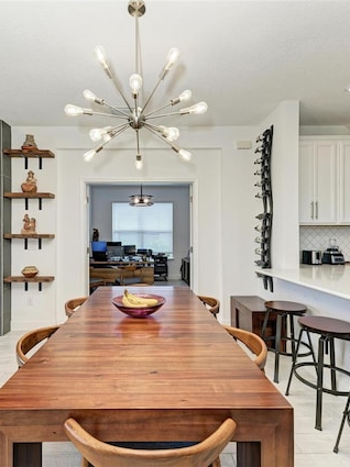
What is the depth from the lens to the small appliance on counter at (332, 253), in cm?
381.6
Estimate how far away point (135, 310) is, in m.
1.751
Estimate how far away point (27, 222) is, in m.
4.070
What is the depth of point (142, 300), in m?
1.839
